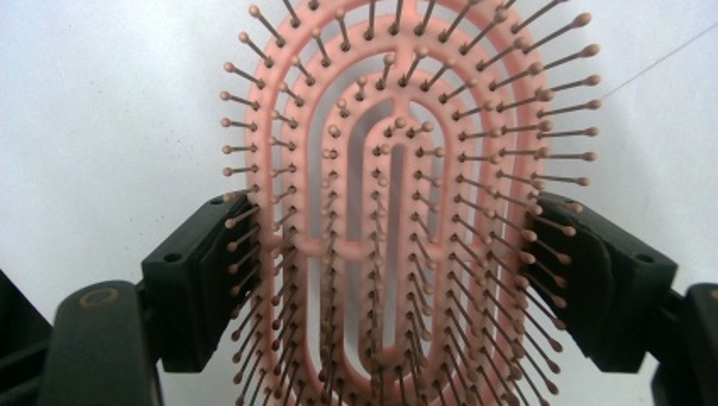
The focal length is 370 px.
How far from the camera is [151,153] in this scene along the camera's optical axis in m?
0.127

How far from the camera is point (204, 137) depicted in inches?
4.99

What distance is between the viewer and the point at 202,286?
6.8 centimetres

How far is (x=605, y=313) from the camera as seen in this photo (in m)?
0.066

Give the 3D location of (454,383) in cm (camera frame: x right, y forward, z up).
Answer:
(2.4, 9.1, -4.5)

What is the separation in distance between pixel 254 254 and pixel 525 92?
0.223ft

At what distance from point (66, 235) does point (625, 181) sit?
0.666 feet

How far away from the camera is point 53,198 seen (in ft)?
0.424

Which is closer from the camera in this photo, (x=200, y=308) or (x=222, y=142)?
(x=200, y=308)

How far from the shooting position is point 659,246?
0.449ft

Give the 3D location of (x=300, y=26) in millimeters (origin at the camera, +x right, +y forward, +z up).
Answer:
(-12, 77, 37)

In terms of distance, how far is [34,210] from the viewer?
0.427ft

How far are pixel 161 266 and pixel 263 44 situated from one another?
86 mm

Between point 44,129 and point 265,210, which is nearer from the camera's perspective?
point 265,210

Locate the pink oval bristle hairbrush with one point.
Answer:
(398, 210)

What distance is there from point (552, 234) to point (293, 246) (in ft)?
0.188

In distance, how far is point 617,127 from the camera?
0.129 m
